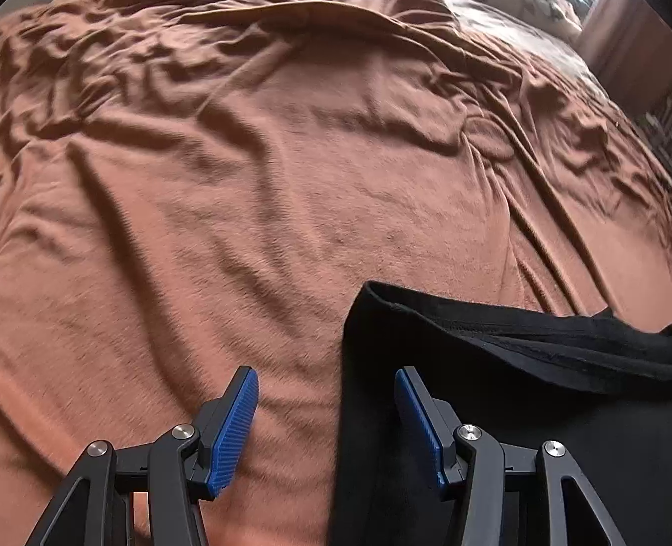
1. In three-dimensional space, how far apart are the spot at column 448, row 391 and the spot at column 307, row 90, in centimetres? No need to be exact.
About 24 cm
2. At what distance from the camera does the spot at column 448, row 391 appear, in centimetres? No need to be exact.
About 13 cm
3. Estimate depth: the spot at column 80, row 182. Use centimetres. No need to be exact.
About 16 cm
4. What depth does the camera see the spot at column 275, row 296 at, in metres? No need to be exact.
About 0.14 m
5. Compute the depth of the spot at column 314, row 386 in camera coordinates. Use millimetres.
About 126 mm
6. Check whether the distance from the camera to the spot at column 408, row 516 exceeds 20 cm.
No
